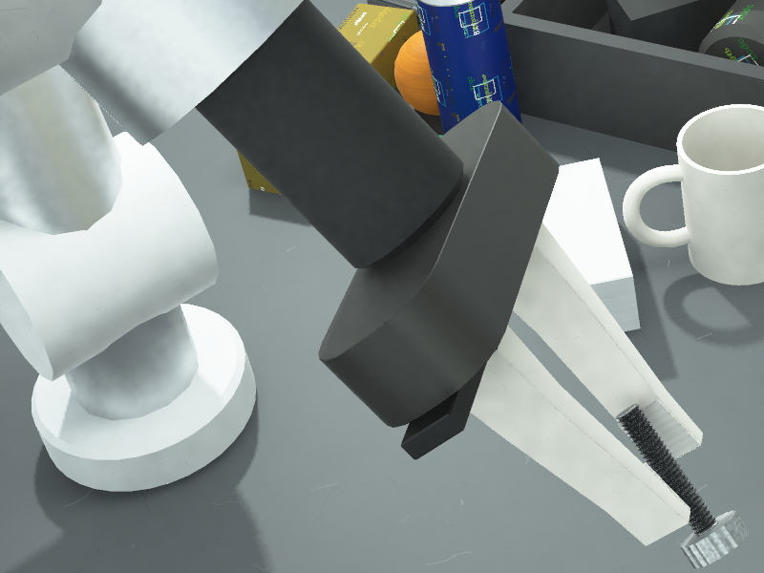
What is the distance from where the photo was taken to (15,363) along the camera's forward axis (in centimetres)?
114.3

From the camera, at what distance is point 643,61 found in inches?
44.75

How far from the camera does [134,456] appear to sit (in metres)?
1.013

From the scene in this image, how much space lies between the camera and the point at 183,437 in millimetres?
1016

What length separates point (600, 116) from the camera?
1192mm

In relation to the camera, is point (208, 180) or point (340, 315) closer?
point (340, 315)

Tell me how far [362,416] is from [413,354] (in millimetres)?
610

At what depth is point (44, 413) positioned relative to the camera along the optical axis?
105.0 centimetres

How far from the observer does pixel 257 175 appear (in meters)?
1.219

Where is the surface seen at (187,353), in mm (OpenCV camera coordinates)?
(-113, 39, 1039)

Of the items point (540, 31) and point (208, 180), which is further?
point (208, 180)

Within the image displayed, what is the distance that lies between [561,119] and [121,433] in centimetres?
38.7

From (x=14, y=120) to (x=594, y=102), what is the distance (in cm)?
42.9

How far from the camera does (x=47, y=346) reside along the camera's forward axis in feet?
3.110

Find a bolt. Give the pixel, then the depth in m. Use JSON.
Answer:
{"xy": [707, 527], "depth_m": 0.514}

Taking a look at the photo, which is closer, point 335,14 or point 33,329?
point 33,329

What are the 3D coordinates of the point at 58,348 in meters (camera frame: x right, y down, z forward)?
(-0.173, 0.033, 0.955)

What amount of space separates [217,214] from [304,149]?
76.5 cm
